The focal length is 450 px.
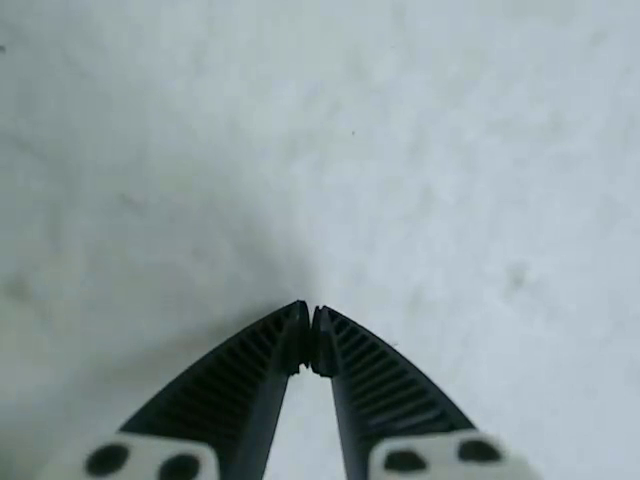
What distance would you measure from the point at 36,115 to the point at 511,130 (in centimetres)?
13.2

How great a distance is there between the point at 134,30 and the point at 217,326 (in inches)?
3.17

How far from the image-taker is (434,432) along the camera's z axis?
0.08 m

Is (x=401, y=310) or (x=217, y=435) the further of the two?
(x=401, y=310)

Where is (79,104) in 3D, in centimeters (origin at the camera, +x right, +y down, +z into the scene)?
(-6.4, -3.4, 11.5)

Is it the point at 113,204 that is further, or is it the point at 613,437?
the point at 613,437

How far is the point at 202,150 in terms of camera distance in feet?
0.40

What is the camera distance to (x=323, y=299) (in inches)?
5.20

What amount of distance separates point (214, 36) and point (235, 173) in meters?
0.04

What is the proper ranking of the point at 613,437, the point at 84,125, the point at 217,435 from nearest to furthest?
the point at 217,435 → the point at 84,125 → the point at 613,437

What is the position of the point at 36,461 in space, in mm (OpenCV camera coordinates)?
(-78, 59, 119)

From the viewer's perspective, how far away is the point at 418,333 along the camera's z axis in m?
0.14

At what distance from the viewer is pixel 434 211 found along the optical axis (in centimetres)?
13.7

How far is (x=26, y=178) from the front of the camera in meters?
0.11

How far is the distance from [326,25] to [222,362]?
9.4cm

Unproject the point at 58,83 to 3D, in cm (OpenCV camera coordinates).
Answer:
(-6.9, -3.9, 11.3)

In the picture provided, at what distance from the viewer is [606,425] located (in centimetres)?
16.3

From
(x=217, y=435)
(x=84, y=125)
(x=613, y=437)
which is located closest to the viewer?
(x=217, y=435)

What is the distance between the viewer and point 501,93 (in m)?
0.14

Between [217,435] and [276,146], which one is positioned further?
[276,146]

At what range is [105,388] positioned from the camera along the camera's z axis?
121mm

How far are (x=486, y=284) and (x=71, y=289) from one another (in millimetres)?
120

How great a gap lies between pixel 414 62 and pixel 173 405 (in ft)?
0.36
